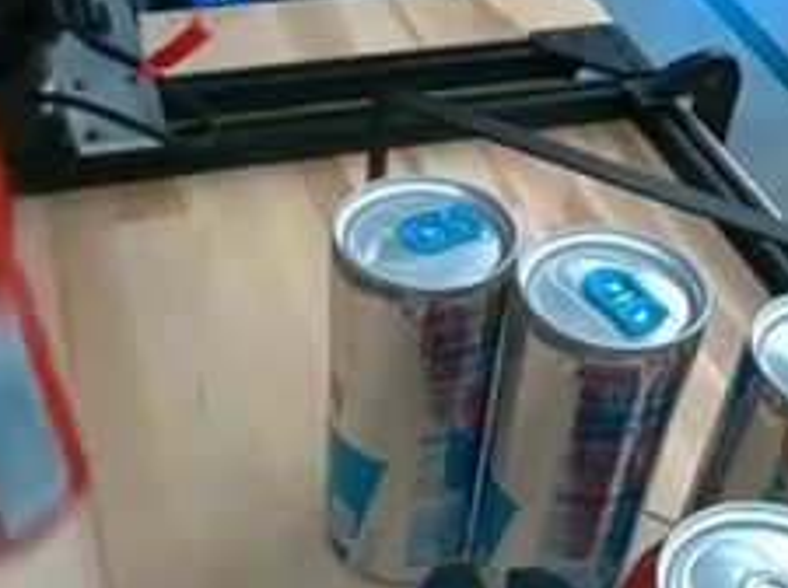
20 millimetres of clearance, enough for the blue-and-silver can at pixel [422, 229]?
nope

